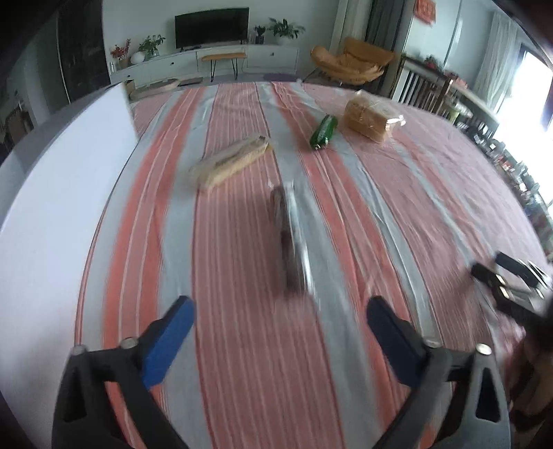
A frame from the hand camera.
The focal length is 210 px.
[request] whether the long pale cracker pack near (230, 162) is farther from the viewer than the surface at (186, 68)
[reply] no
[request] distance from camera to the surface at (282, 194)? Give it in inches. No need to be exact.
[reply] 7 in
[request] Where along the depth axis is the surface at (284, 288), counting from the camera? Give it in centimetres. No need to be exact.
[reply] 15 cm
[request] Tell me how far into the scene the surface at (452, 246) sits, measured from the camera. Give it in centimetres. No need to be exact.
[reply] 18 cm
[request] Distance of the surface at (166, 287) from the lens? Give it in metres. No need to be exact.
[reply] 0.14 m
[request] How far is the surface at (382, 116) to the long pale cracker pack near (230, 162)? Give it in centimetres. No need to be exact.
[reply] 23 cm
